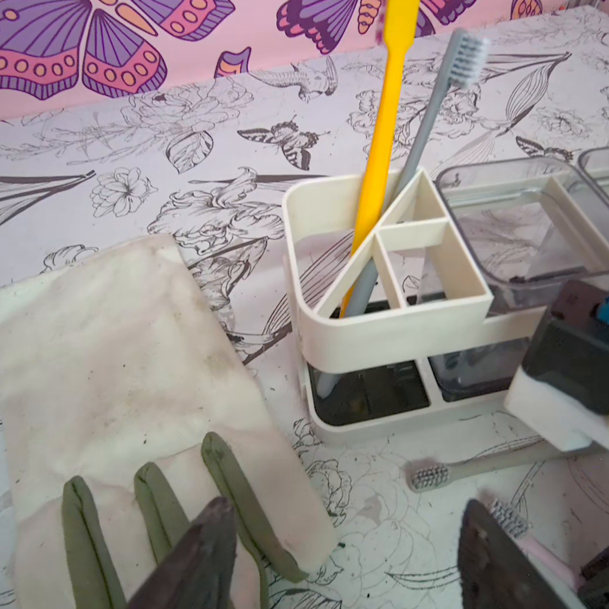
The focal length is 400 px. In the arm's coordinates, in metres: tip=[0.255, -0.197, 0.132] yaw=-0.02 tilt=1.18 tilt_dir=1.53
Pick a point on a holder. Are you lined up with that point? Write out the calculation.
Holder: at (387, 323)
Where the gripper would land if it went straight down: (340, 588)
Gap right in the picture ≈ 0.015 m
Gap up in the picture ≈ 0.062 m
Picture right, in the arm's axes = (cos(yaw), sin(yaw)) = (cos(-0.02), sin(-0.02)) = (1.000, -0.020)
Picture up, in the arm's axes = (-sin(yaw), cos(yaw)) = (0.020, 1.000)
Move = gap right * picture right + gap up * picture up = 0.015 * (1.000, -0.020) + 0.062 * (0.020, 1.000) = (0.016, 0.062) m
Target = tip + move = (0.255, -0.197) + (0.016, 0.062) = (0.271, -0.135) m
Distance to move = sqrt(0.016^2 + 0.062^2) = 0.064 m
Lined up (within 0.02 m)? 0.064 >= 0.02, so no
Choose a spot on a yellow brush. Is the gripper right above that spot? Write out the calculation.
Yellow brush: at (369, 183)
Where the gripper would land if it went straight down: (340, 588)
Gap right in the picture ≈ 0.010 m
Gap up in the picture ≈ 0.134 m
Picture right, in the arm's axes = (cos(yaw), sin(yaw)) = (cos(-0.02), sin(-0.02)) = (1.000, -0.020)
Picture up, in the arm's axes = (-sin(yaw), cos(yaw)) = (0.020, 1.000)
Move = gap right * picture right + gap up * picture up = 0.010 * (1.000, -0.020) + 0.134 * (0.020, 1.000) = (0.013, 0.134) m
Target = tip + move = (0.255, -0.197) + (0.013, 0.134) = (0.268, -0.063) m
Distance to move = sqrt(0.013^2 + 0.134^2) = 0.135 m
Lined up (within 0.02 m)? 0.135 >= 0.02, so no
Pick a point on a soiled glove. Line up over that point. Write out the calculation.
Soiled glove: at (119, 373)
Where the gripper would land if it went straight down: (340, 588)
Gap right in the picture ≈ -0.134 m
Gap up in the picture ≈ 0.099 m
Picture right, in the arm's axes = (cos(yaw), sin(yaw)) = (cos(-0.02), sin(-0.02)) = (1.000, -0.020)
Picture up, in the arm's axes = (-sin(yaw), cos(yaw)) = (0.020, 1.000)
Move = gap right * picture right + gap up * picture up = -0.134 * (1.000, -0.020) + 0.099 * (0.020, 1.000) = (-0.132, 0.102) m
Target = tip + move = (0.255, -0.197) + (-0.132, 0.102) = (0.123, -0.095) m
Distance to move = sqrt((-0.132)^2 + 0.102^2) = 0.167 m
Lined up before the move (within 0.02 m)? 0.167 >= 0.02, so no
